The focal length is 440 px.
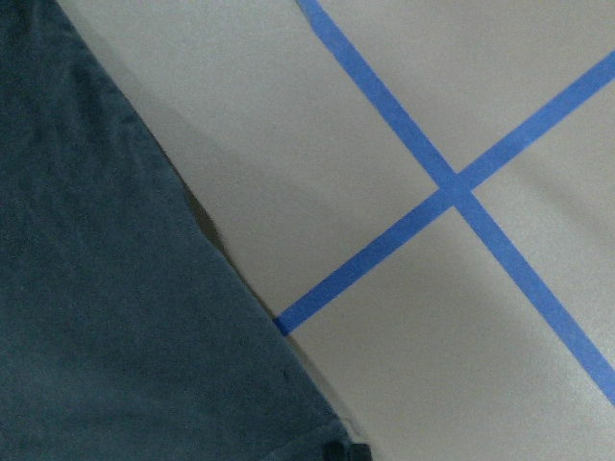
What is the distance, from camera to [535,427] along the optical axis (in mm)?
204

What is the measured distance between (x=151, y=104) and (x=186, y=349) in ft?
0.394

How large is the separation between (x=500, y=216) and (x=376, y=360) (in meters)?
0.088

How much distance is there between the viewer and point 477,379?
0.677 feet

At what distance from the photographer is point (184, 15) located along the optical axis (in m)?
0.217

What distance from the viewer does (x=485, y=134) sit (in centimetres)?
20.4

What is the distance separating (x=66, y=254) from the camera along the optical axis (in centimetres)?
21.7

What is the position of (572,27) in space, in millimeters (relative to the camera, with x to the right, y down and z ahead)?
(119, -91, 200)

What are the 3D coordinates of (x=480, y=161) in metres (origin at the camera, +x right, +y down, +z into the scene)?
(0.079, -0.031, 0.205)

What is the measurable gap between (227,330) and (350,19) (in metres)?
0.157

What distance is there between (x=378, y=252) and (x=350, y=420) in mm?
82

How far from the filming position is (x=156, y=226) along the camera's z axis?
21.4 cm

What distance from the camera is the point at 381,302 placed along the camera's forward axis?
0.210 meters

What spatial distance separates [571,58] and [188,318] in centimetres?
21.2

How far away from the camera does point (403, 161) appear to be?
0.682 feet

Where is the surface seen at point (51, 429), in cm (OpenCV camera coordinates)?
(-12.4, 9.7, 21.3)

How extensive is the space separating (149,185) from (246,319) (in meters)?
0.080

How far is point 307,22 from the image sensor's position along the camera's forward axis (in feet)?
0.693
